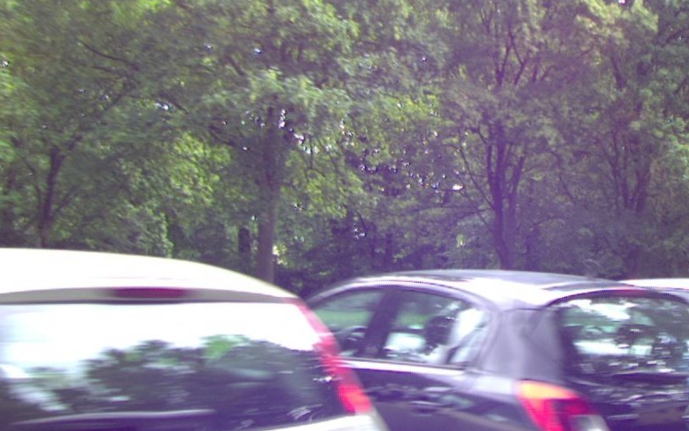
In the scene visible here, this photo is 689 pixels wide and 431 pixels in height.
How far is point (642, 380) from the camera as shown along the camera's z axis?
11.9ft

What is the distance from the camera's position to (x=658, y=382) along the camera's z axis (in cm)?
364

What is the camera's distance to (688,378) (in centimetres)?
379

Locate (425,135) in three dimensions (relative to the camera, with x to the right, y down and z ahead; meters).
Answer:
(2.42, -2.21, 25.75)

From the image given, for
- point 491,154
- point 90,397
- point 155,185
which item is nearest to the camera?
point 90,397

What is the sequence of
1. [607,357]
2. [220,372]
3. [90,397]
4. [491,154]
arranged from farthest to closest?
[491,154], [607,357], [90,397], [220,372]

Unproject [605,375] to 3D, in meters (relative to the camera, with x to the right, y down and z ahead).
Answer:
(1.09, 0.64, 3.55)

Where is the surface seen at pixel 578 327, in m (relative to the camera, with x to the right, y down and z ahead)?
(1.08, 0.50, 3.93)

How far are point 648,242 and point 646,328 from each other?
18.1m

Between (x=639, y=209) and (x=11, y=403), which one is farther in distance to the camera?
(x=639, y=209)

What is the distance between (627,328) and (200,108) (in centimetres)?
1548

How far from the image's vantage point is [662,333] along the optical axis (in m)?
4.46

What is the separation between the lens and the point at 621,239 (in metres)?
21.5

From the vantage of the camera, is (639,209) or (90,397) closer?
(90,397)

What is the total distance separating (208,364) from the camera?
9.49ft

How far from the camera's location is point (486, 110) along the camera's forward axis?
20379 mm

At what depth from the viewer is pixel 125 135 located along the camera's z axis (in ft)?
61.8

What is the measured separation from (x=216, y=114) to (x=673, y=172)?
11.1 meters

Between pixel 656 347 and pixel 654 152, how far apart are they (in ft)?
58.9

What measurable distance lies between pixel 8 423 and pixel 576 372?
2612mm

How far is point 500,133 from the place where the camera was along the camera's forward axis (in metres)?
24.6

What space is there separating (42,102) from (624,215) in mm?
14515

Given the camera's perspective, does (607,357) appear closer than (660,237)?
Yes
